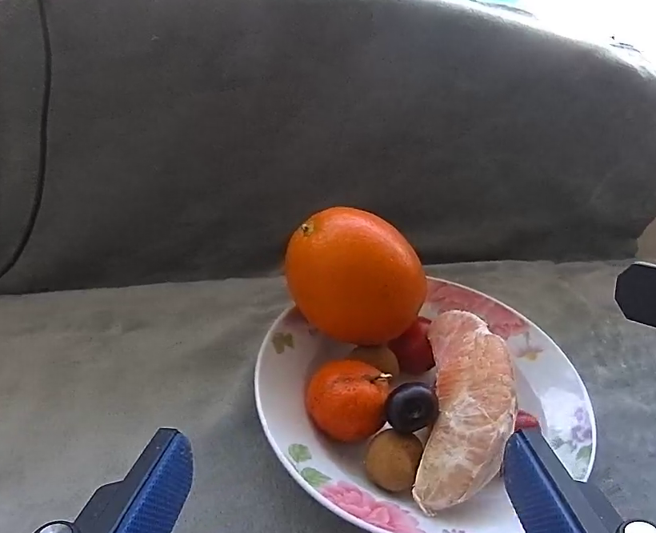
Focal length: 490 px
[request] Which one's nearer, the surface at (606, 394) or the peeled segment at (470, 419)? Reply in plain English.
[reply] Looks like the peeled segment at (470, 419).
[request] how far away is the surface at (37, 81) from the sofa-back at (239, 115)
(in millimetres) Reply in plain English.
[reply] approx 123 millimetres
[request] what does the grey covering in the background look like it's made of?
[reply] fabric or soft upholstery
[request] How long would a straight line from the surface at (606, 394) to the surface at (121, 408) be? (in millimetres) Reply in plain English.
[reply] Around 296 millimetres, point to point.
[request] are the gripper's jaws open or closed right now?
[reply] wide open
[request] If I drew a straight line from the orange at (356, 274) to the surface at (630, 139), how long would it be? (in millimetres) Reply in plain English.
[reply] About 325 millimetres.
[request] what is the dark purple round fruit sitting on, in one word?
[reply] plate
